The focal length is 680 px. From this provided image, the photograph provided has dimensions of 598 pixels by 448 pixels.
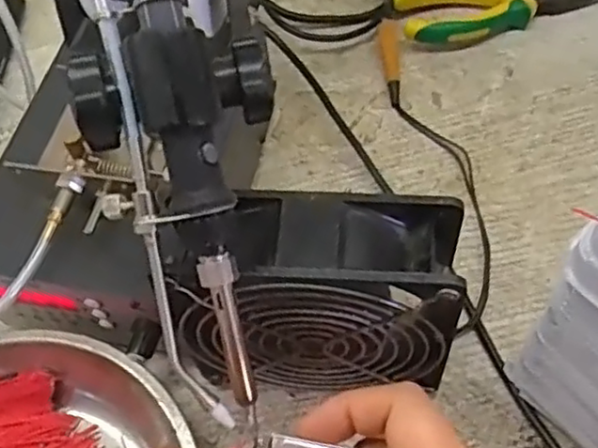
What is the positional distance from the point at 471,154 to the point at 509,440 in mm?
178

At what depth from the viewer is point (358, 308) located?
268 mm

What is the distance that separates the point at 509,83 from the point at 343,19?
125 millimetres

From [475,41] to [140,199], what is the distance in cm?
31.7

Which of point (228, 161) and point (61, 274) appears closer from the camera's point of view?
point (61, 274)

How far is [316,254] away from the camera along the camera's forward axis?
256mm

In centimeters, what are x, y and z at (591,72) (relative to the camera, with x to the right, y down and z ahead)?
(19.6, -10.1, 45.1)

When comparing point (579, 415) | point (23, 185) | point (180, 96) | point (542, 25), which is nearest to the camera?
point (180, 96)

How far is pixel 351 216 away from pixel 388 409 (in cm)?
8.0

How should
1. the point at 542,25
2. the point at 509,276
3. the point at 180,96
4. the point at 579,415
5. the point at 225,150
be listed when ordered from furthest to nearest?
the point at 542,25
the point at 225,150
the point at 509,276
the point at 579,415
the point at 180,96

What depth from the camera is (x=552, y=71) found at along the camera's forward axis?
45.5cm

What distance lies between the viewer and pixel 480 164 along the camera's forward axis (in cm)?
42.0

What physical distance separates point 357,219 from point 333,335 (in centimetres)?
5.5

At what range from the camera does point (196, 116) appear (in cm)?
21.9

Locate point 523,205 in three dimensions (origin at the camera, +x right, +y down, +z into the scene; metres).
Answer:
(0.134, -0.011, 0.402)

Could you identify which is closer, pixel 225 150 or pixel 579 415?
pixel 579 415

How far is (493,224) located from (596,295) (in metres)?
0.150

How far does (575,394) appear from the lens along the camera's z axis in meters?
0.296

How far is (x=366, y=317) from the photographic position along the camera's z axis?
0.273 meters

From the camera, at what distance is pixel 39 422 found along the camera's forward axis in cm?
35.0

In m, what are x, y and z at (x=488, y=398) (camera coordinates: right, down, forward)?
(0.097, 0.090, 0.342)

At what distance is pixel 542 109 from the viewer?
1.440 feet

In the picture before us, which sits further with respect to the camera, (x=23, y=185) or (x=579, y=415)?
(x=23, y=185)
